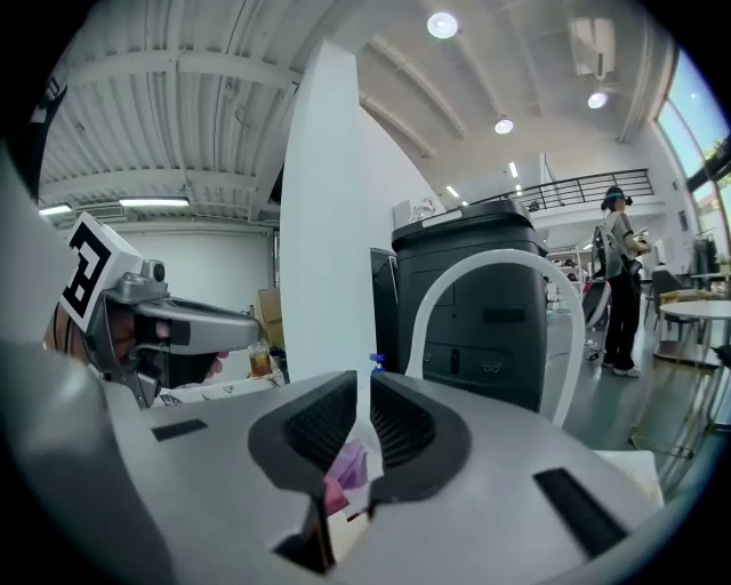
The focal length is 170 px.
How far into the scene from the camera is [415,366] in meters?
0.20

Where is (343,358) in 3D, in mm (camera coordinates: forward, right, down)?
(464, -68, 195)

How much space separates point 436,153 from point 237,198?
224.14 inches

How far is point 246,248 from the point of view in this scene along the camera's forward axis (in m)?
3.30

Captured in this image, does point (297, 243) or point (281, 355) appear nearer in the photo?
point (297, 243)

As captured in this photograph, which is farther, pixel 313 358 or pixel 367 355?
pixel 367 355

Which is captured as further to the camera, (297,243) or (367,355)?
(367,355)

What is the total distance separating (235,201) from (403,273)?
11.630 feet

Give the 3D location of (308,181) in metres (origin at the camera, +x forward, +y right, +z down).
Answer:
(0.417, -0.161, -0.298)

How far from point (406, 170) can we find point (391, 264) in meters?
2.32

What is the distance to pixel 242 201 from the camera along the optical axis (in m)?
2.58

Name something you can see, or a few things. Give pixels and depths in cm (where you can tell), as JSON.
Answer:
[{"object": "white column", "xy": [326, 230], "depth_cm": 45.0}, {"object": "person", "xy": [619, 287]}, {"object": "round table", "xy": [697, 310]}]

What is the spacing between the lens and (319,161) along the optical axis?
0.44m

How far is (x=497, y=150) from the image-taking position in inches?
133.07

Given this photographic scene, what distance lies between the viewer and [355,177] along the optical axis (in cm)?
52.9

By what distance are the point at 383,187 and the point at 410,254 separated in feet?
6.11

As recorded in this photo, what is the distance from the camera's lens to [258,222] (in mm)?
3089

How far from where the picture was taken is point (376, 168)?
6.599ft
